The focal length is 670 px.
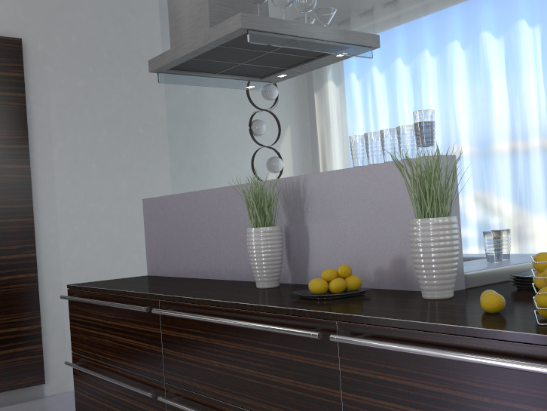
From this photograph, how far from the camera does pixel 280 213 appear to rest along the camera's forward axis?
112 inches

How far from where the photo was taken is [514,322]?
1.51 meters

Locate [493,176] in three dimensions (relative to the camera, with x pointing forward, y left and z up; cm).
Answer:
(543, -181, 23)

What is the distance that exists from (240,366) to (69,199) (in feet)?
9.89

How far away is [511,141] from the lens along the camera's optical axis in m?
5.23

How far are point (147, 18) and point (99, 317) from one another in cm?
289

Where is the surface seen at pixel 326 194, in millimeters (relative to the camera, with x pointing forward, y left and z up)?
(2596, -207, 41)

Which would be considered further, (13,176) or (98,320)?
(13,176)

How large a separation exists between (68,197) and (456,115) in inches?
128

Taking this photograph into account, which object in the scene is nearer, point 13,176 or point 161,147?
point 13,176

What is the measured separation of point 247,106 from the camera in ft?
22.7

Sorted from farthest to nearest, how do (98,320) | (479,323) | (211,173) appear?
1. (211,173)
2. (98,320)
3. (479,323)

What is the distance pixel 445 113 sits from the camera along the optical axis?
577cm

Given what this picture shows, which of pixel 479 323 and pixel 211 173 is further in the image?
pixel 211 173

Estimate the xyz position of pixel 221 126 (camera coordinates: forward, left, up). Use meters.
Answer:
(6.72, 0.51, 0.79)

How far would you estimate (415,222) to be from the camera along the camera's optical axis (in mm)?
2005

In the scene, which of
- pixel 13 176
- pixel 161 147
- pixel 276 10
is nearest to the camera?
pixel 13 176

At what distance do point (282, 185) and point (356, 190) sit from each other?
457 mm

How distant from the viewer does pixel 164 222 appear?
146 inches

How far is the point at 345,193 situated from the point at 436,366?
1032 millimetres

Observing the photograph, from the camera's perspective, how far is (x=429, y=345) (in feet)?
5.22

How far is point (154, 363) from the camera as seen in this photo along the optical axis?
2816mm

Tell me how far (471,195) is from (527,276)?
3.65m
